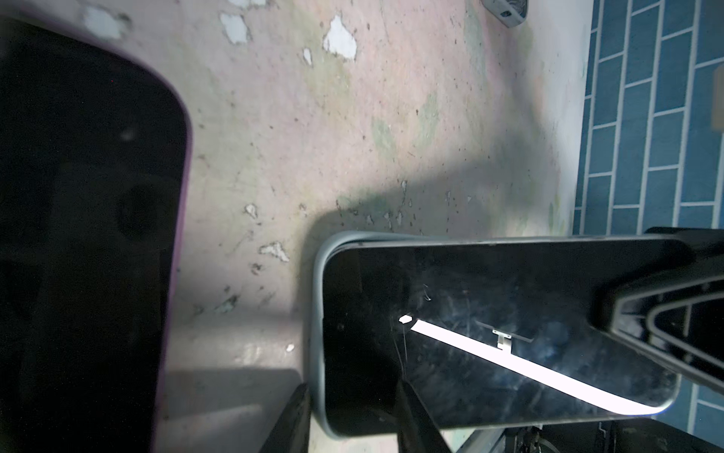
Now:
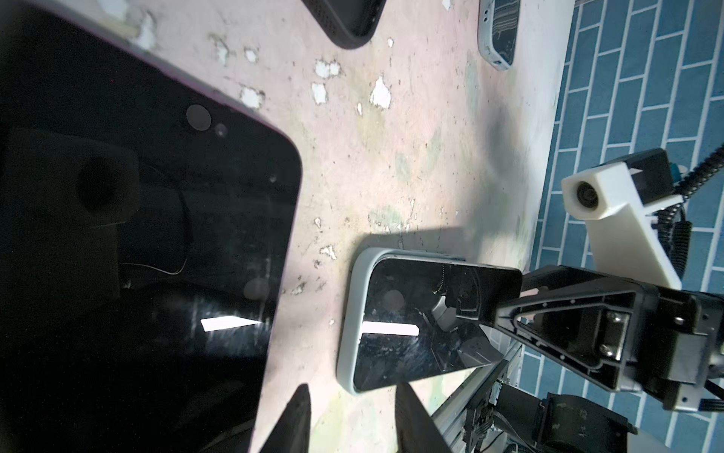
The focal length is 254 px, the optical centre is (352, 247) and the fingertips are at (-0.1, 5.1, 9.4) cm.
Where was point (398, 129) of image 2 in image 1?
[371, 88]
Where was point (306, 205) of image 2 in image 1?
[227, 186]
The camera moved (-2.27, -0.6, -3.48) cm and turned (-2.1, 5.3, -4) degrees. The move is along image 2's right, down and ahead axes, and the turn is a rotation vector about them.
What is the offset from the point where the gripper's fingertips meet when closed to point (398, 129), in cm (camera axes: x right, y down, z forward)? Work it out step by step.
In image 1: (371, 88)
Lens distortion: small
With the camera's turn undone = (371, 88) rotated by (2.1, -5.3, 4) degrees = (359, 76)
Disparity in y = 76 − 129 = -53 px
Pixels from centre = 76 − 247 = -171 px
Depth = (focal length × move down − pixels from centre × move ahead) ÷ disparity = (254 × (-0.6) − (-171) × (-3.48)) ÷ (-53) = (-152.4 − 595.08) ÷ (-53) = -747.48 ÷ (-53) = 14.1 cm
Right of the camera ≈ 2.5 cm
Down from the camera ≈ -6.1 cm
Offset = (right, down, depth) − fingertips = (2.5, -6.1, 14.1) − (-0.1, 5.1, 9.4) = (2.6, -11.2, 4.7) cm
Between the fingers? no
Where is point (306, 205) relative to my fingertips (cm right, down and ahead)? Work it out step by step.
In image 1: (227, 186)
Lens distortion: small
With the camera's turn undone = (227, 186) rotated by (2.1, -5.3, 4) degrees = (200, 163)
Disparity in x = 200 − 306 = -106 px
Pixels from centre = 200 − 352 = -152 px
Depth = (focal length × move right − pixels from centre × move ahead) ÷ disparity = (254 × (-2.27) − (-152) × (-3.48)) ÷ (-106) = (-576.58 − 528.96) ÷ (-106) = -1105.54 ÷ (-106) = 10.4 cm
Right of the camera = (x − centre x) × depth ÷ focal length = (306 − 352) × 10.4 ÷ 254 = -1.9 cm
Down from the camera = (y − centre y) × depth ÷ focal length = (205 − 247) × 10.4 ÷ 254 = -1.7 cm
Offset = (right, down, depth) − fingertips = (-1.9, -1.7, 10.4) − (-0.1, 5.1, 9.4) = (-1.8, -6.8, 1.0) cm
Between the fingers? no
